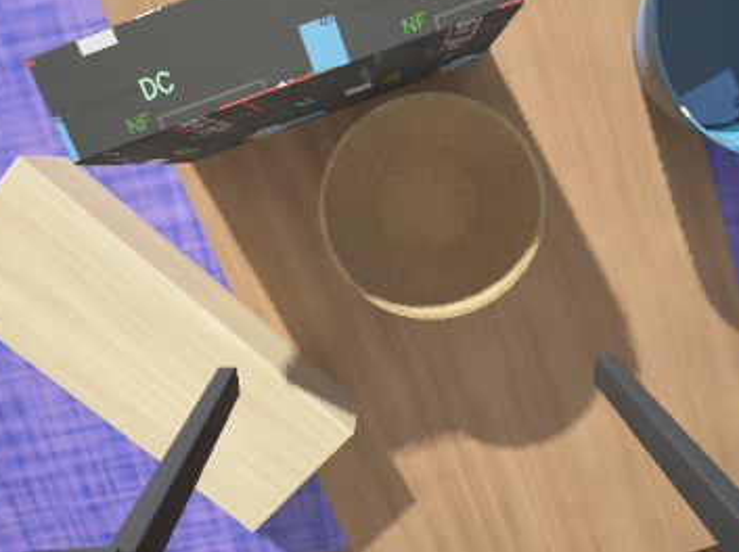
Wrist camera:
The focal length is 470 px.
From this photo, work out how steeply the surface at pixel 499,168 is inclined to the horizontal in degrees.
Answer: 62
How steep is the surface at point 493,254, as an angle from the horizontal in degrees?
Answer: 65
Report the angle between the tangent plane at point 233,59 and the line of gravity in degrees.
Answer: 90
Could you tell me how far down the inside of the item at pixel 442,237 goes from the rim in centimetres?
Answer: 4.3
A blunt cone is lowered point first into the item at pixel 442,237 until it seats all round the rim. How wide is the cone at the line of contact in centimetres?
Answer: 8.6
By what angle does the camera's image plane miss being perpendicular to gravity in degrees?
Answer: 15
